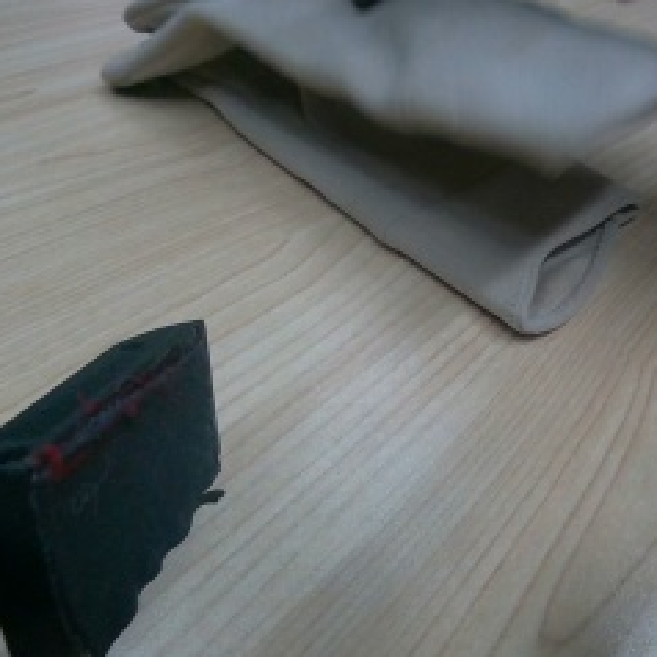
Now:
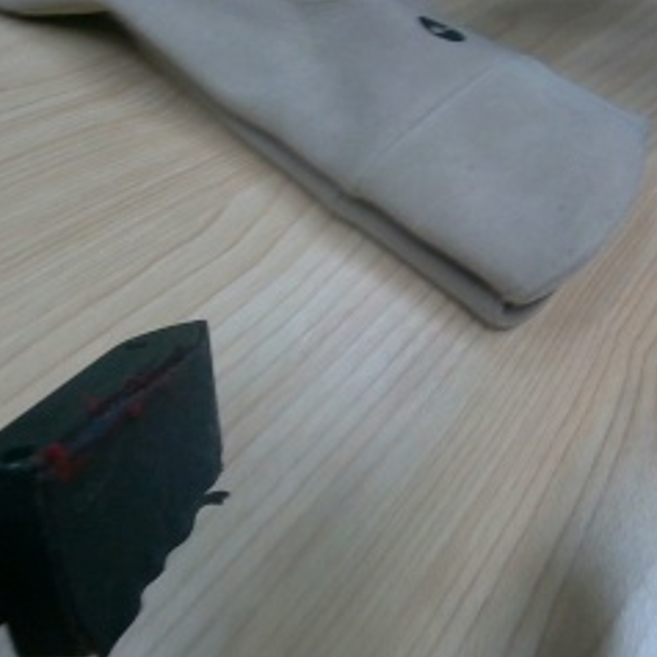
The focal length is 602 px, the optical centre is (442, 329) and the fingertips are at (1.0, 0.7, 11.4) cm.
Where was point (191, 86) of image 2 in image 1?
[264, 145]
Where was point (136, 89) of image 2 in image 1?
[222, 149]
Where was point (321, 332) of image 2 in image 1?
[365, 339]
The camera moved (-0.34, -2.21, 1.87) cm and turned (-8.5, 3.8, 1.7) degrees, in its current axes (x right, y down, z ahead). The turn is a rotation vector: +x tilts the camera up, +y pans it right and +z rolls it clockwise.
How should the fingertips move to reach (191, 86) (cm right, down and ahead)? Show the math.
Same point in image 1: (264, 145)
Lens distortion: small
With the camera's turn undone = (264, 145) rotated by (8.5, -3.8, -1.7) degrees = (200, 43)
Disparity in y = 43 − 86 = -43 px
Pixels from centre = 43 − 329 = -286 px
Depth = (focal length × move down − pixels from centre × move ahead) ÷ disparity = (602 × (-2.21) − (-286) × 1.87) ÷ (-43) = (-1330.42 − (-534.82)) ÷ (-43) = -795.6 ÷ (-43) = 18.5 cm
Right of the camera = (x − centre x) × depth ÷ focal length = (191 − 442) × 18.5 ÷ 602 = -7.7 cm
Down from the camera = (y − centre y) × depth ÷ focal length = (86 − 329) × 18.5 ÷ 602 = -7.5 cm
Offset = (right, down, depth) − fingertips = (-7.7, -7.5, 18.5) − (1.0, 0.7, 11.4) = (-8.7, -8.2, 7.1) cm
If I closed now, would that point be between the fingertips? no
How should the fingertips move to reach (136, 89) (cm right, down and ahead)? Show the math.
Same point in image 1: (222, 149)
Lens distortion: small
With the camera's turn undone = (222, 149) rotated by (8.5, -3.8, -1.7) degrees = (154, 48)
Disparity in y = 48 − 89 = -41 px
Pixels from centre = 48 − 329 = -281 px
Depth = (focal length × move down − pixels from centre × move ahead) ÷ disparity = (602 × (-2.21) − (-281) × 1.87) ÷ (-41) = (-1330.42 − (-525.47)) ÷ (-41) = -804.95 ÷ (-41) = 19.6 cm
Right of the camera ≈ -10.1 cm
Down from the camera ≈ -7.9 cm
Offset = (right, down, depth) − fingertips = (-10.1, -7.9, 19.6) − (1.0, 0.7, 11.4) = (-11.1, -8.6, 8.2) cm
If I closed now, would that point be between the fingertips? no
